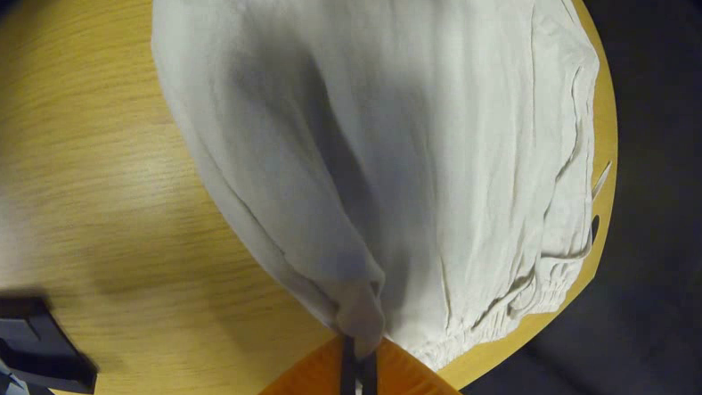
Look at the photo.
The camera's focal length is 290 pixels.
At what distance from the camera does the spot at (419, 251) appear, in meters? 0.138 meters
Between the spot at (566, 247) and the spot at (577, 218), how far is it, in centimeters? 3.7 centimeters
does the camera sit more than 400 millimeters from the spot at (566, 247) No
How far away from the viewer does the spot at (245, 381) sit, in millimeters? 111 millimeters
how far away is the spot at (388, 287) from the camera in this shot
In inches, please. 5.3 inches
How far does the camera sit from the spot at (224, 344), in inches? 4.1 inches
